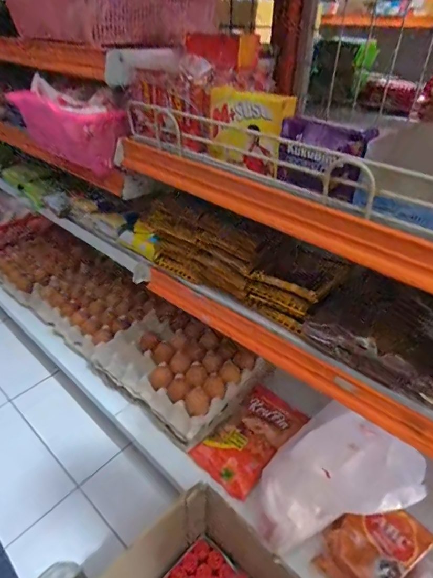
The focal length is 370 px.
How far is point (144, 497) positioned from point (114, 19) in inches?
34.08

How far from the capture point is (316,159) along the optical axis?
338 mm

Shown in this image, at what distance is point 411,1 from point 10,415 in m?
1.911

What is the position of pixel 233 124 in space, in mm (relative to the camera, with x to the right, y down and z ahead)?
(18, -173, 393)

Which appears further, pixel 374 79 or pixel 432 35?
pixel 432 35

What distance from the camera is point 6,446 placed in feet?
2.621

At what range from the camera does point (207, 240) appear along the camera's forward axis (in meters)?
0.517

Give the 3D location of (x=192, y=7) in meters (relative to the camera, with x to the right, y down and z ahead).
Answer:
(-0.048, -0.553, 0.736)

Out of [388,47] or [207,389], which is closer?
[207,389]

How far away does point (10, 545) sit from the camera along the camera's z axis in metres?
0.656

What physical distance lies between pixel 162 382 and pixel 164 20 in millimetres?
691

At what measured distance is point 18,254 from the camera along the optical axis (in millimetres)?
1140

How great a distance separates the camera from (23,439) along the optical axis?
0.814 metres

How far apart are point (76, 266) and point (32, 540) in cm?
64.7

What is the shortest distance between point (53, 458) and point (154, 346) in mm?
313

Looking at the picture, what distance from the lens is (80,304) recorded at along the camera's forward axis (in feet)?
3.241

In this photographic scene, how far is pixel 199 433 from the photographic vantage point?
26.52 inches

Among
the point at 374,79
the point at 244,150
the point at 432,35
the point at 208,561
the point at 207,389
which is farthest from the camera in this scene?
the point at 432,35

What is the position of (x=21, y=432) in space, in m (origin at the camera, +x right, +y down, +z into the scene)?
(-0.429, 0.317, 0.825)

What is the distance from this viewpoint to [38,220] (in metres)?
1.117

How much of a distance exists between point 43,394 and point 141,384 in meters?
0.349

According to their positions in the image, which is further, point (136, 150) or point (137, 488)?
point (137, 488)

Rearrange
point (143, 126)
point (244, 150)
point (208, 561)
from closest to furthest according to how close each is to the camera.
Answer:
point (244, 150) → point (143, 126) → point (208, 561)
